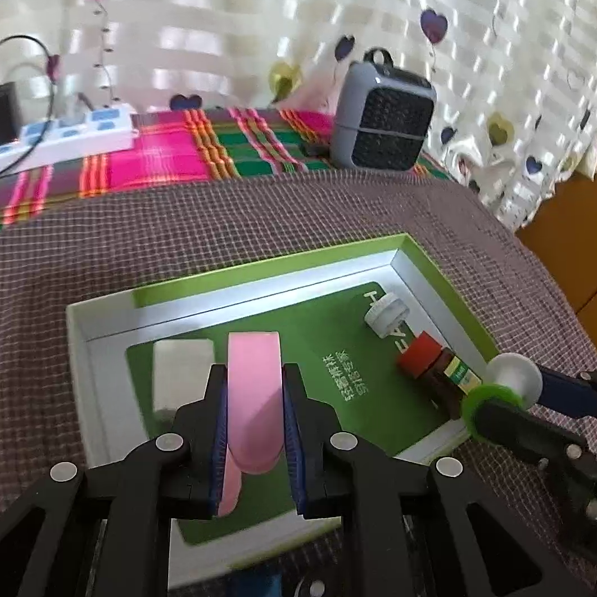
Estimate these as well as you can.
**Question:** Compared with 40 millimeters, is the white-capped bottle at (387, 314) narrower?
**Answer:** Yes

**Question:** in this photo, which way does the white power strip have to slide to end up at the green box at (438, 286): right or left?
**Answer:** right

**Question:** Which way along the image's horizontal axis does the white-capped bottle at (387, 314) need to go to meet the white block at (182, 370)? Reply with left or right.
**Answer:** left

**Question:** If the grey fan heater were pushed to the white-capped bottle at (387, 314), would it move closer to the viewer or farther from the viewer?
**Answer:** closer

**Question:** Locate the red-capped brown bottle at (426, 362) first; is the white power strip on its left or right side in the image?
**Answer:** left

